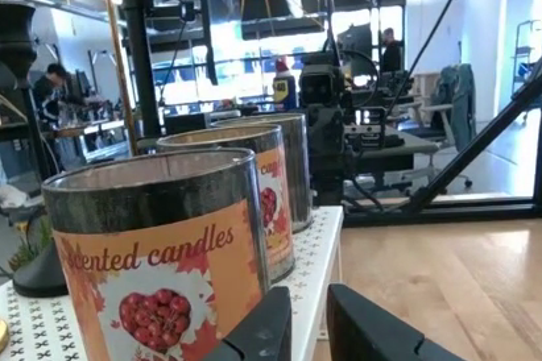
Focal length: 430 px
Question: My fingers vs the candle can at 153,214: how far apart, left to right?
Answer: Left by 4.1cm

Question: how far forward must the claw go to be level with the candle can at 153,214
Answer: 1.7cm

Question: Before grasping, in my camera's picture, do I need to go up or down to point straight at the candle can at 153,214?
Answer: Up

